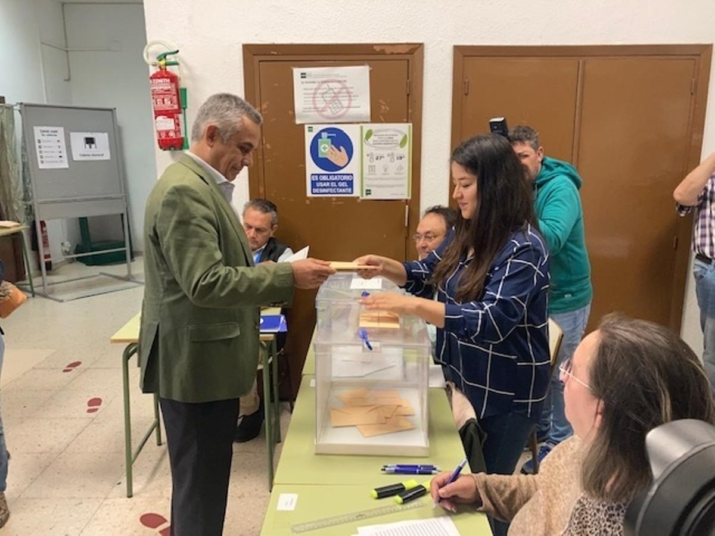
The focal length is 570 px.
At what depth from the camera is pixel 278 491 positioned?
4.21ft

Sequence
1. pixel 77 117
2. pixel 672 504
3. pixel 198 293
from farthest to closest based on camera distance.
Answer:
pixel 77 117 > pixel 198 293 > pixel 672 504

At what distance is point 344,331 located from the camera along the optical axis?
1634 millimetres

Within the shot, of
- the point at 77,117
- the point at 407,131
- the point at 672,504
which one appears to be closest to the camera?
the point at 672,504

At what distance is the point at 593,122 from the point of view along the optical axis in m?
3.00

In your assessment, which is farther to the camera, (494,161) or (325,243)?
(325,243)

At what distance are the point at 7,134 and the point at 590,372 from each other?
6208 mm

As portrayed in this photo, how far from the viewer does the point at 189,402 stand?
5.34 ft

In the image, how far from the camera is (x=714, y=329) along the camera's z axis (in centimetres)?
260

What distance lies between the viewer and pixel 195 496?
1.70 meters

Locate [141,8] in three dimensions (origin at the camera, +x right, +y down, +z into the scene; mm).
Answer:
(-2644, -3177, 6930)

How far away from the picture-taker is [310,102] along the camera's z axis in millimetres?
3020

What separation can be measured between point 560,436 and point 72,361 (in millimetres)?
3245

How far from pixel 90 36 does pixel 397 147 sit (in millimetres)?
5663

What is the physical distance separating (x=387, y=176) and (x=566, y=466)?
2192mm

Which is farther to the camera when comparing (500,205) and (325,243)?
(325,243)

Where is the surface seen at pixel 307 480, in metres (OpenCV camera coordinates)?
(-0.12, 0.50, 1.33)

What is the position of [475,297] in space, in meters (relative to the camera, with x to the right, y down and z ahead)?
(0.33, 0.08, 1.60)

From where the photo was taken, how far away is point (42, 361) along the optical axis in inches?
157

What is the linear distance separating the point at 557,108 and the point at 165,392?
7.97 ft

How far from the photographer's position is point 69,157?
5.81 meters

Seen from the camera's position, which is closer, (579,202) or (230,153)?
(230,153)

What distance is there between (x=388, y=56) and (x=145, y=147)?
5.15 meters
